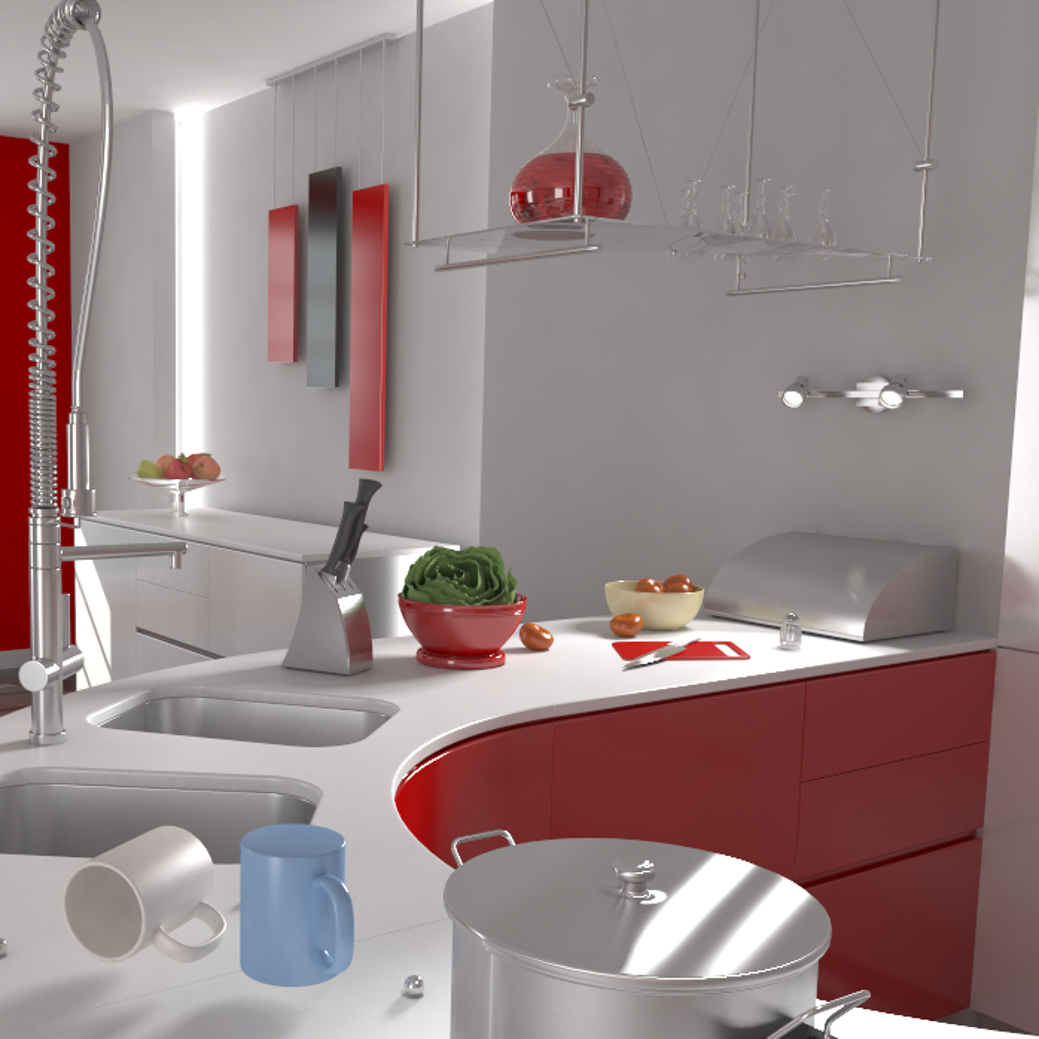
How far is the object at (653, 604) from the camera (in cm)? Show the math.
Edges: (605, 594), (701, 606)
Physical size ~ 20.1 cm
Apparent size = sqrt((701 - 605)**2 + (606 - 594)**2) = 97 px
Focal length ~ 1320 px
Distance from the camera = focal length * physical size / apparent size = 1320 * 20.1 / 97 = 273.5 cm
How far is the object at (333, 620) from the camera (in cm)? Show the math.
Edges: (320, 568), (320, 672)
Physical size ~ 17.8 cm
Apparent size = 672 - 568 = 104 px
Distance from the camera = focal length * physical size / apparent size = 1320 * 17.8 / 104 = 225.9 cm
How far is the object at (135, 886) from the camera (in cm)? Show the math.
Edges: (65, 918), (224, 918)
Physical size ~ 12.5 cm
Apparent size = 224 - 65 = 159 px
Distance from the camera = focal length * physical size / apparent size = 1320 * 12.5 / 159 = 103.8 cm
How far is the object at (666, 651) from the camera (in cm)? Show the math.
Edges: (625, 669), (698, 638)
Physical size ~ 14.6 cm
Apparent size = sqrt((698 - 625)**2 + (669 - 638)**2) = 79 px
Distance from the camera = focal length * physical size / apparent size = 1320 * 14.6 / 79 = 243.9 cm
